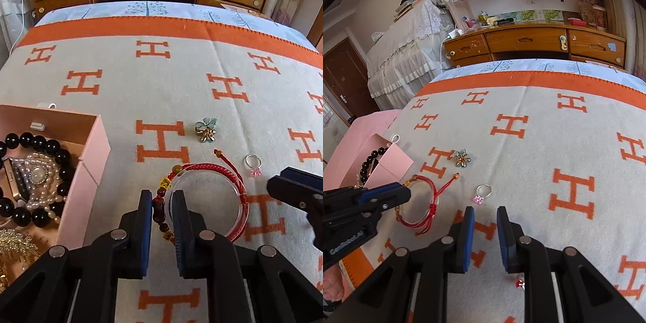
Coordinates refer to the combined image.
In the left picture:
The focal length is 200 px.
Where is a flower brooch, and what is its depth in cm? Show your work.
Location: (204, 130)
Edge pixels: (204, 142), (206, 117)
Span in the image = sqrt((206 - 204)^2 + (142 - 117)^2) = 25 px
Actual span ≈ 2.3 cm
Distance from the camera = focal length * actual span / span in the image = 200 * 2.3 / 25 = 18.4 cm
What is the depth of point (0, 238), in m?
0.104
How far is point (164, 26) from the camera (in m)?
0.289
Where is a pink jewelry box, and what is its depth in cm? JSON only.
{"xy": [91, 153], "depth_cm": 12.8}
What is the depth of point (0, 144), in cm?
13.7
